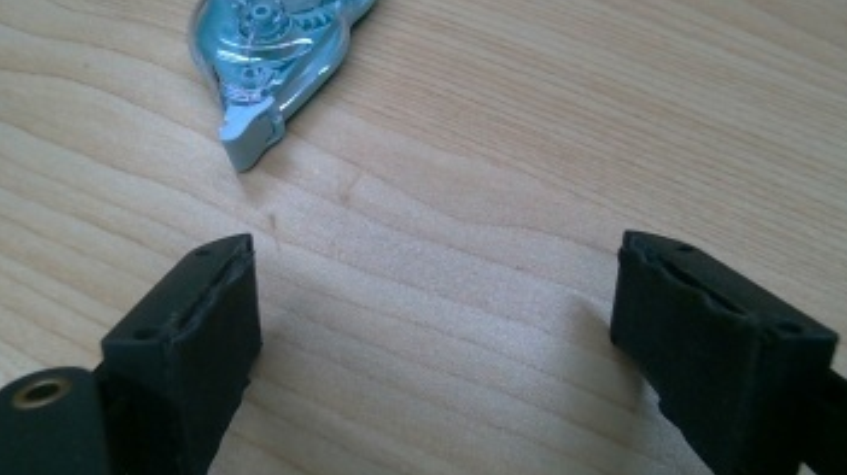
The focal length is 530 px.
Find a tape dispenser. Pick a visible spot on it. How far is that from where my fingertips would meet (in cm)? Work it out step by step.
Where the fingertips would meet: pixel (431, 266), depth: about 11.2 cm
Tape dispenser: pixel (281, 1), depth: about 13.4 cm
Forward = object depth - fingertip depth = 13.4 - 11.2 = 2.2 cm
Right of the fingertips: about -3.7 cm
Down from the fingertips: about -6.7 cm
Distance = sqrt(forward^2 + right^2 + down^2) = sqrt(2.2^2 + (-3.7)^2 + (-6.7)^2) = 8.0 cm
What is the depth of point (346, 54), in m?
0.137
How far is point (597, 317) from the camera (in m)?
0.107
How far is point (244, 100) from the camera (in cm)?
12.0
